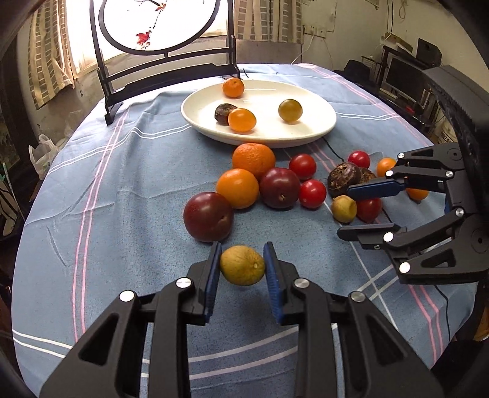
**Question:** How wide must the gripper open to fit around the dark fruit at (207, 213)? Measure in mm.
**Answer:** 40 mm

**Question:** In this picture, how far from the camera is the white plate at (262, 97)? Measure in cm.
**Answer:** 34.5 cm

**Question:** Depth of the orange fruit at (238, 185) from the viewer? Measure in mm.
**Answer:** 161 mm

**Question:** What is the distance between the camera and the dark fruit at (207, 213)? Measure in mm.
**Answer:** 139 mm

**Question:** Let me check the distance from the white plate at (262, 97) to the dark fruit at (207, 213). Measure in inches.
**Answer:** 12.3 in

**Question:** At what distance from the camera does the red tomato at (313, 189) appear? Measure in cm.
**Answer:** 16.6 cm

